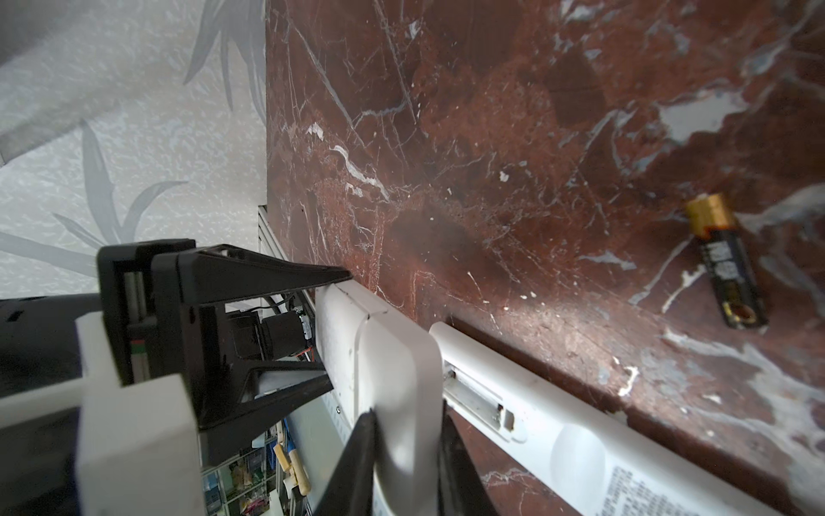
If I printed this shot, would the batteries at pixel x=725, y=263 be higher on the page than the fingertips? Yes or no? Yes.
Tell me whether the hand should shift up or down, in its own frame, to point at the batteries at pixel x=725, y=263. Up.
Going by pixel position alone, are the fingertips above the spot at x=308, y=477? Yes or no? Yes.
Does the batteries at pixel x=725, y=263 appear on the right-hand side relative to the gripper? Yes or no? Yes.
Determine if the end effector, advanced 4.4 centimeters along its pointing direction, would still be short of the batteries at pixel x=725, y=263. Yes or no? No.
